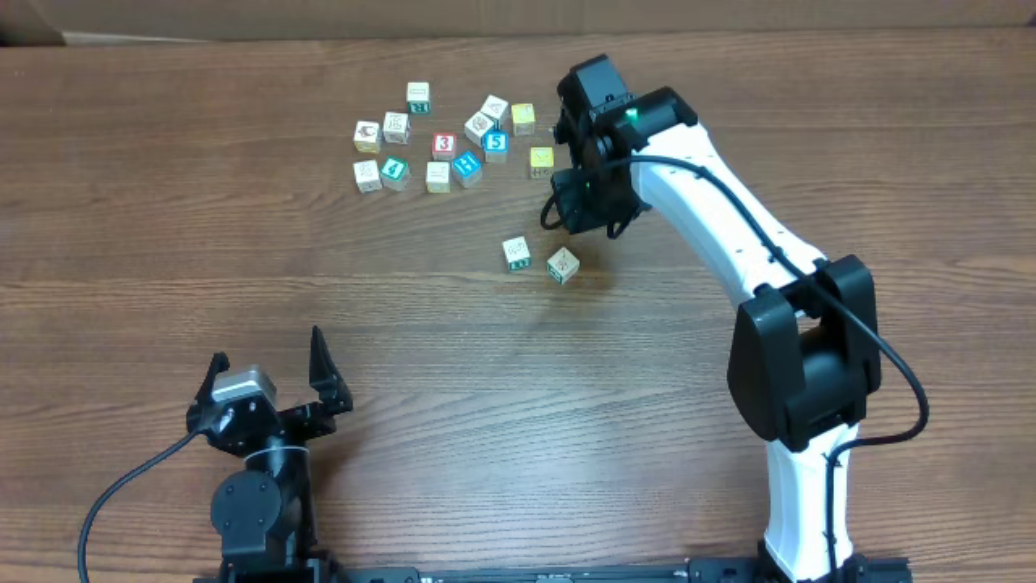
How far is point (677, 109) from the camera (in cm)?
62.6
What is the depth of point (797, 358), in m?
0.505
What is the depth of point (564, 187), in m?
0.800
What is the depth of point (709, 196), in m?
0.563
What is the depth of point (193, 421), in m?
0.692
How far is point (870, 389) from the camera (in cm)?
54.2
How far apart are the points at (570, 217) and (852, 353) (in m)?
0.350
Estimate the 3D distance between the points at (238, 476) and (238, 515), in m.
0.031
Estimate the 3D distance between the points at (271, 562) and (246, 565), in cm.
2.3
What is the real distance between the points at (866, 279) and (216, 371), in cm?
59.1
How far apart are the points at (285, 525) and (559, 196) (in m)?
0.422
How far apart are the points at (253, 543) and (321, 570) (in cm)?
9.9
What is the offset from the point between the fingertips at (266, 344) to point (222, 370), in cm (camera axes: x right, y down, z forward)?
-4.3, 2.6, -0.3
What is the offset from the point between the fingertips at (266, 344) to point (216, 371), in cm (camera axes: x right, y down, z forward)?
-4.3, 2.6, -2.1
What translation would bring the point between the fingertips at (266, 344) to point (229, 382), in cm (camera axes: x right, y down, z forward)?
-3.9, 4.0, 0.1
